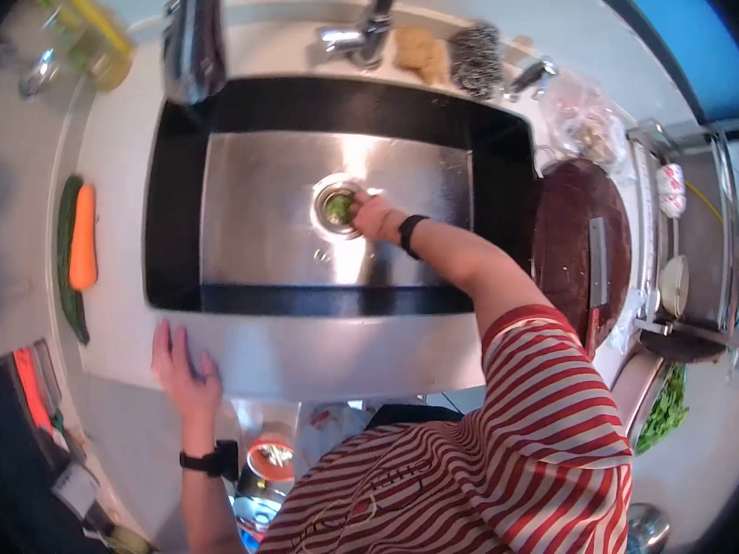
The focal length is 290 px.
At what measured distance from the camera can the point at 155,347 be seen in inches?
11.69

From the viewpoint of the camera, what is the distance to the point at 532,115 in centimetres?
39.7

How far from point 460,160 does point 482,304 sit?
0.45 meters

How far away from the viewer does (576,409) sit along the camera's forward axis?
131 millimetres

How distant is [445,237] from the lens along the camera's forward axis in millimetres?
346

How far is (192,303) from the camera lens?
0.50 metres

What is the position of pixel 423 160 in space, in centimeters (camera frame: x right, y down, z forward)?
(12.3, -26.1, 59.6)

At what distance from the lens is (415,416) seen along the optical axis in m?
0.41

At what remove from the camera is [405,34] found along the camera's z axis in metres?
0.32

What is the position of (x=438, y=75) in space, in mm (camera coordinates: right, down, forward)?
(110, -309, 351)

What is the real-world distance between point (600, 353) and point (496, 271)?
2.005ft

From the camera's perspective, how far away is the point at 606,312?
438 mm

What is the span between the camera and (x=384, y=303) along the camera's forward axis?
80.9 cm

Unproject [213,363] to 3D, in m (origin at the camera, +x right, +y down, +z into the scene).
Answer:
(-0.209, 0.120, 0.332)
